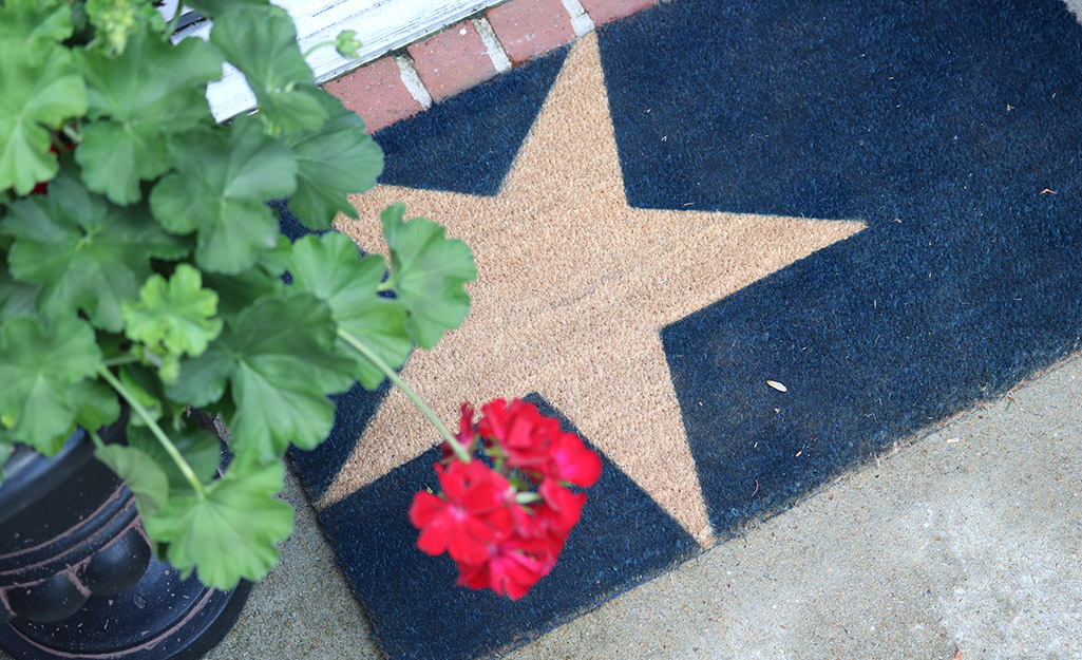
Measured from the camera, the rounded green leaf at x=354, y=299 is 28.3in away.
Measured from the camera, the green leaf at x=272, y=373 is 27.3in away.
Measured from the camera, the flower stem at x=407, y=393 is 28.3in away.
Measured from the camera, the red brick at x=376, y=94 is 49.0in away.
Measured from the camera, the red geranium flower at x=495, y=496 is 26.5in away.
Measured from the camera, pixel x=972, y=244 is 47.9in away.
